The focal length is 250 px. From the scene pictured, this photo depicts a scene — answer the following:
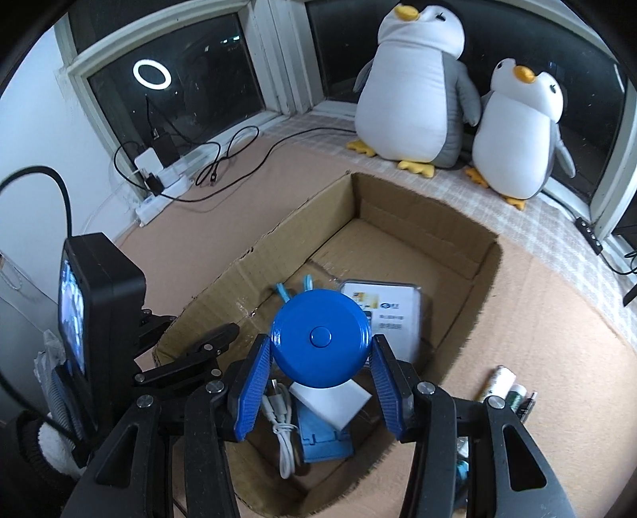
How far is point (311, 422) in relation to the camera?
0.524ft

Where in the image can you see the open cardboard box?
(484, 279)

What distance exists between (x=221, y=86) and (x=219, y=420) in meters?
0.627

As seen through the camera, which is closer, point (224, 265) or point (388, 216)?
point (388, 216)

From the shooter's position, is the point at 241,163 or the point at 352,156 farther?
the point at 241,163

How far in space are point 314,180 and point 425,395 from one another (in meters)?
0.329

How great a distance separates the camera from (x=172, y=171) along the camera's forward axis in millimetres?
374

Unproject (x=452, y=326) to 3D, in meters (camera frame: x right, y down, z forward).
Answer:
(0.116, 0.044, 0.190)

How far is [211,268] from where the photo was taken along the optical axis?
0.923 ft

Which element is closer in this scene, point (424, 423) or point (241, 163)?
point (424, 423)

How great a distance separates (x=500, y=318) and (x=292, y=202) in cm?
28.7

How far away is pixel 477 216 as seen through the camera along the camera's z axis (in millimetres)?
262

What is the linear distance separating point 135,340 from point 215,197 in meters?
0.337

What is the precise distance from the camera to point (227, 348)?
194 millimetres

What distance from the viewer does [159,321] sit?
174 mm

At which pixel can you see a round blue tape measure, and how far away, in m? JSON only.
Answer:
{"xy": [320, 338], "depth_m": 0.112}

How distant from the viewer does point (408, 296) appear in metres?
0.184

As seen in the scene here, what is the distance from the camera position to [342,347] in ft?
0.364

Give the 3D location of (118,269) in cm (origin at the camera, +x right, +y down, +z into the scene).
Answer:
(-8.6, -0.3, 7.9)
